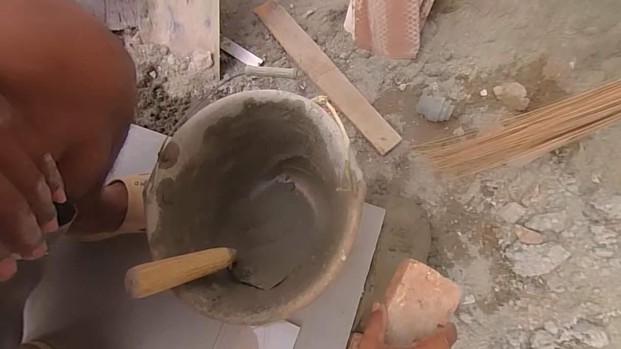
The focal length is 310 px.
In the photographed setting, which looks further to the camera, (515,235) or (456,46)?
(456,46)

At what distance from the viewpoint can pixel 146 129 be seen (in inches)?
25.12

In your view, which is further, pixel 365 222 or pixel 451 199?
pixel 451 199

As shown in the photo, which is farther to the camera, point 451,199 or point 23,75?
point 451,199

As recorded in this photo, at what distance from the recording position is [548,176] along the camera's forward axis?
596 mm

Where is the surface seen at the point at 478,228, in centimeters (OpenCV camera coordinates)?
(33.9, 10.9, 61.7)

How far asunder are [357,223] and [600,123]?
39.9 centimetres

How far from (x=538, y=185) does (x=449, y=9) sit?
1.402 feet

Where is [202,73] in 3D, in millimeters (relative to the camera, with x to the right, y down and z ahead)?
(-260, -244, 741)

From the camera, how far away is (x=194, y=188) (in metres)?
0.455

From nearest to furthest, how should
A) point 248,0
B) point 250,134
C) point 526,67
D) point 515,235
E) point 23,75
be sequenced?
point 23,75, point 250,134, point 515,235, point 526,67, point 248,0

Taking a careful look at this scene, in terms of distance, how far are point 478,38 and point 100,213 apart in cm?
82.4

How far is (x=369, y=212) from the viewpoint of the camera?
0.551 metres

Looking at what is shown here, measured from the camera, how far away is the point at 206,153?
46.2 cm

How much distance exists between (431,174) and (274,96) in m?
0.398

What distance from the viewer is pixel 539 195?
590mm

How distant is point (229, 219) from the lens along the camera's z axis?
0.547 m

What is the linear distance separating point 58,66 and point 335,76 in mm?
574

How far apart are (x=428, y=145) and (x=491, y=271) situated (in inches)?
10.91

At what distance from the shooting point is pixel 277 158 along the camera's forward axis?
21.16 inches

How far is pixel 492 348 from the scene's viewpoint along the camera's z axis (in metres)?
0.538

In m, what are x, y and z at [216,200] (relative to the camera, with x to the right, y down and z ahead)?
(-0.155, 0.043, 0.507)

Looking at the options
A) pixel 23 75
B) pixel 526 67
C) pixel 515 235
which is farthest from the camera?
pixel 526 67
